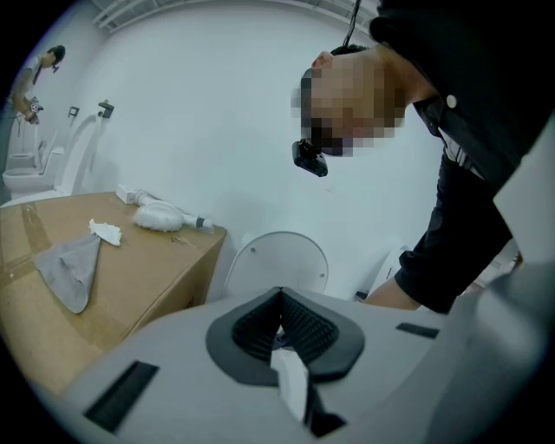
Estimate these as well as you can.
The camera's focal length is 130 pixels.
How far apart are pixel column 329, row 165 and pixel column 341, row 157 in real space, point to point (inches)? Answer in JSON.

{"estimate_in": 3.4}

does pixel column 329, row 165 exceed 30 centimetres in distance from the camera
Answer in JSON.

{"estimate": true}

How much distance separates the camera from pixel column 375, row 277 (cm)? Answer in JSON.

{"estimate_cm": 77.1}

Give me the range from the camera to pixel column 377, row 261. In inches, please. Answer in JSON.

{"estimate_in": 29.3}

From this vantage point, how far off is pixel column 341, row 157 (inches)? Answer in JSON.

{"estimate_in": 23.5}

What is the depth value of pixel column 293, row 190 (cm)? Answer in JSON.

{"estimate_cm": 60.5}

